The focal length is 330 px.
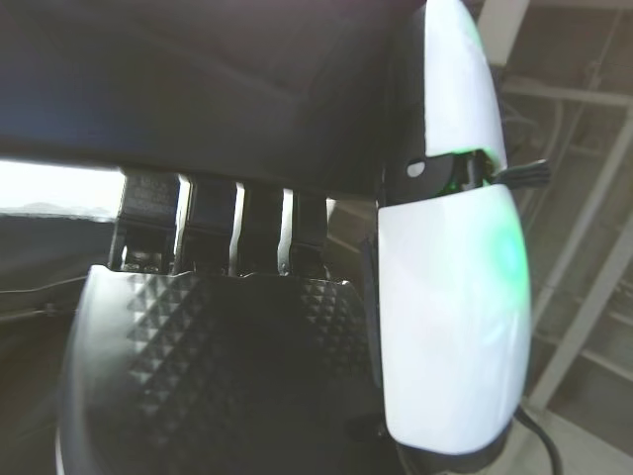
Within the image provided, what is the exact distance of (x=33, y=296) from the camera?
0.50 metres

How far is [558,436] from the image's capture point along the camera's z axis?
231.9cm

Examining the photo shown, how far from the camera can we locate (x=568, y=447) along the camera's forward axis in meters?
2.24

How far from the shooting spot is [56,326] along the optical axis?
0.52 m

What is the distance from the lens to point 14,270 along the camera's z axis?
19.04 inches

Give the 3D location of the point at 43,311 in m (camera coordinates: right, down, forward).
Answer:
(-0.447, 0.079, 0.504)

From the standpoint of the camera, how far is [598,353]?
6.962 feet

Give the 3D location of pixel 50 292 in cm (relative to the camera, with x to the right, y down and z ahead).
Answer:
(-44.2, 5.0, 51.4)

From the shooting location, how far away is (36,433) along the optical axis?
414 millimetres

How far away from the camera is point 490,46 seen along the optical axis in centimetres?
159.0

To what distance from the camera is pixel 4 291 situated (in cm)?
47.3

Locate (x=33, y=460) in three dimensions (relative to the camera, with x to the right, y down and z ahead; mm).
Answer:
(-367, 250, 393)
